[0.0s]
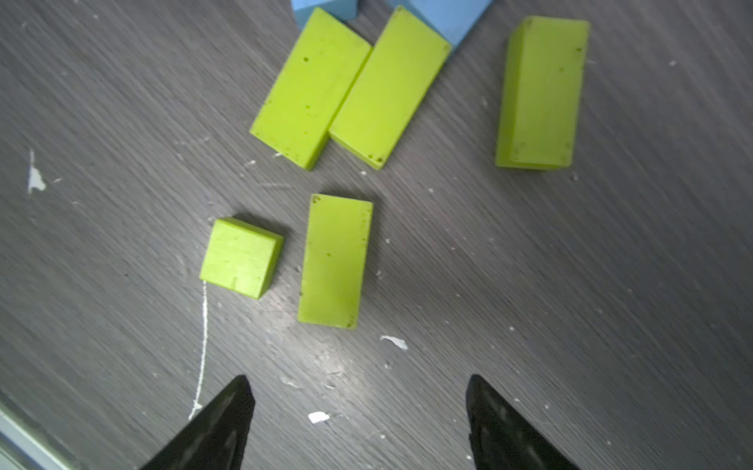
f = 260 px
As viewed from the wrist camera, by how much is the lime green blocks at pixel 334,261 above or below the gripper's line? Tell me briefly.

0.021 m up in the wrist view.

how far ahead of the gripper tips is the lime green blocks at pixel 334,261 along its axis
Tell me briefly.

Something like 0.046 m.

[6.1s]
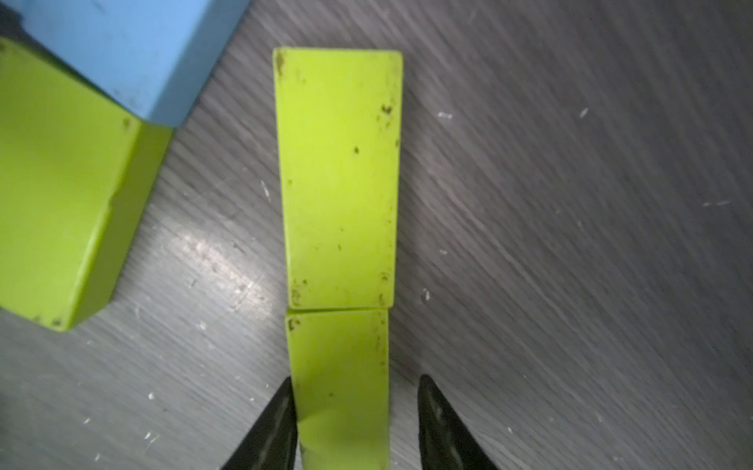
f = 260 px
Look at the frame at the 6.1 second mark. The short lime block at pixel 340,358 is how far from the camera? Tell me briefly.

About 0.076 m.

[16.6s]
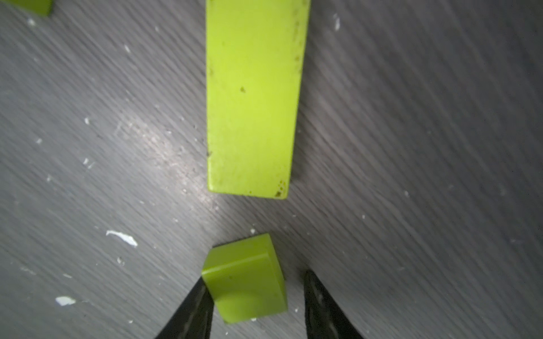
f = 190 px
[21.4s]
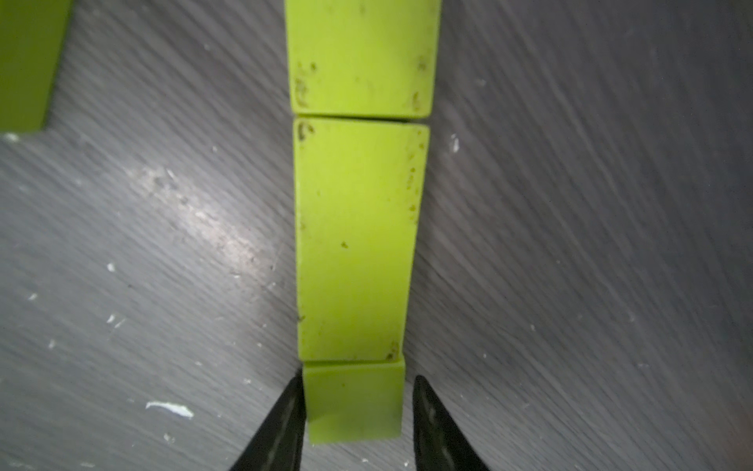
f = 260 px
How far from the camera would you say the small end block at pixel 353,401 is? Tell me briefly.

0.077 m.

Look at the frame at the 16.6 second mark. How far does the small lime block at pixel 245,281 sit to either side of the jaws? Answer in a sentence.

I'd say 0.008 m left.

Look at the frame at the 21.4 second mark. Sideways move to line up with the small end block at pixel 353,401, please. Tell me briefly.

Around 0.004 m left.

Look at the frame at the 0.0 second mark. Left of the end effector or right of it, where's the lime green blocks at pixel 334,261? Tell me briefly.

The lime green blocks at pixel 334,261? left.

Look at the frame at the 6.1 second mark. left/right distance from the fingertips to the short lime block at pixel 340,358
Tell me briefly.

About 0.008 m left, I think.

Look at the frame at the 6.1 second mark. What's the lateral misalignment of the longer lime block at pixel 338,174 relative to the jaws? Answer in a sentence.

I'd say 0.007 m left.

